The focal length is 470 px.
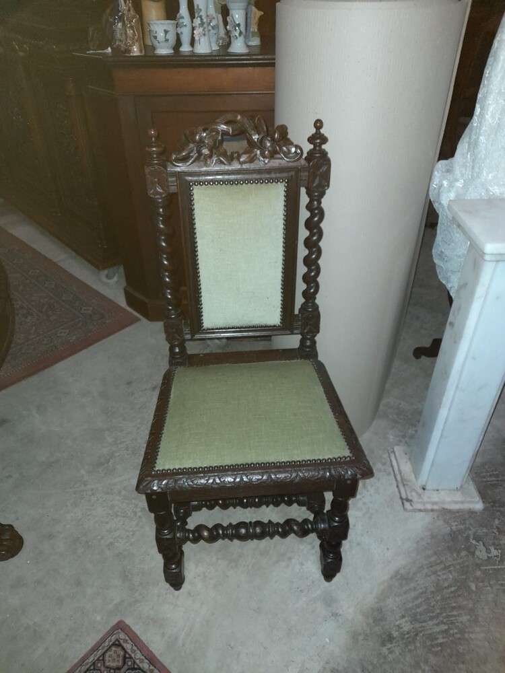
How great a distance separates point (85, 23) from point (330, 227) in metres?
1.85

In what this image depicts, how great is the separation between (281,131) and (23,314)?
214 cm

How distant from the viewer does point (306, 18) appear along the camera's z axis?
3.94ft

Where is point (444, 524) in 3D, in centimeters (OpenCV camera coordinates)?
(69, 67, 169)

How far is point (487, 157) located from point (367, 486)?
121 centimetres

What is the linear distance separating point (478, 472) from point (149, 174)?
1.66 m

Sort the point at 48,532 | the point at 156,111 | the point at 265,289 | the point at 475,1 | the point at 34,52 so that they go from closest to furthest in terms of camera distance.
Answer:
the point at 265,289
the point at 48,532
the point at 156,111
the point at 34,52
the point at 475,1

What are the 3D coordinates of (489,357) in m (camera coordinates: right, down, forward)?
(0.68, 0.06, 1.34)

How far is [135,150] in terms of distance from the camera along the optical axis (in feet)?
6.93

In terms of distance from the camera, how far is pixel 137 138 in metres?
2.08

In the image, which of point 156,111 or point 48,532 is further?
point 156,111

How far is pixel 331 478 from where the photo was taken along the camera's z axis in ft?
3.88

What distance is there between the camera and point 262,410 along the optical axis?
130 cm

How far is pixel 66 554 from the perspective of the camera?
1604 millimetres

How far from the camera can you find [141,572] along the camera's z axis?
1561 mm

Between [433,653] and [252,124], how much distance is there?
1565 millimetres

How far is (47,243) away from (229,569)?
2.83 meters

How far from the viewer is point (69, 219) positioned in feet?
10.3

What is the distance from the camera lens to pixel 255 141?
1.22m

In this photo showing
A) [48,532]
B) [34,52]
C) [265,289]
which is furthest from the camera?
[34,52]

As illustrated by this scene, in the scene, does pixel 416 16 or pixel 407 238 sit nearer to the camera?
pixel 416 16

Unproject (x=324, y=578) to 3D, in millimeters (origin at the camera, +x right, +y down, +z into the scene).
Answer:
(234, 790, 1536)
